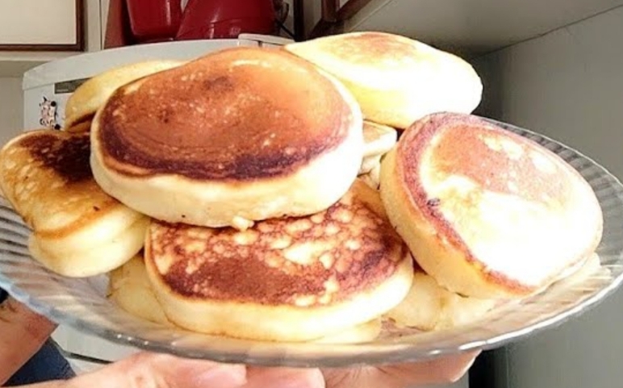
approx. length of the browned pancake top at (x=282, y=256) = 9.5 centimeters
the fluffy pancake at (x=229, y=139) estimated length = 9.9 centimeters
